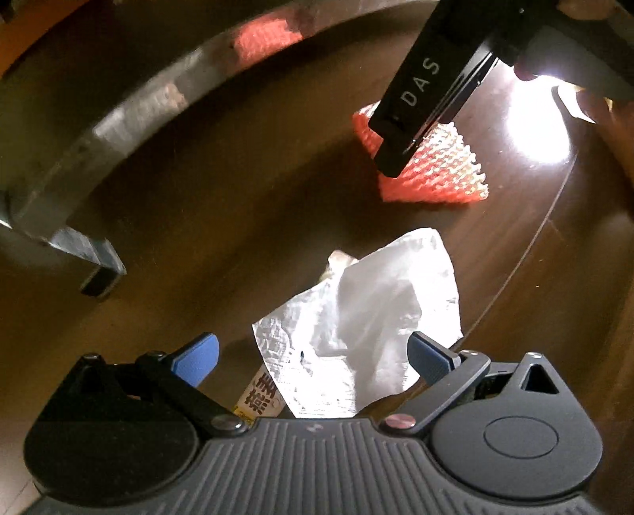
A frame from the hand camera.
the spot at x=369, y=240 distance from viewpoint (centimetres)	20.1
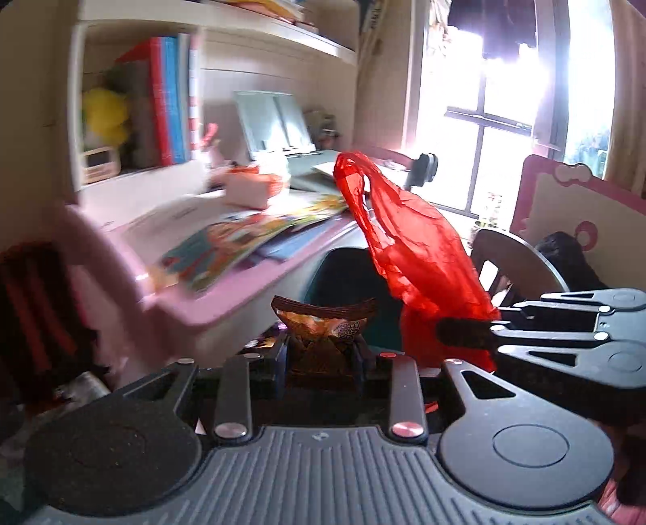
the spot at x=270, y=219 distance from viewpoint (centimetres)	45.7
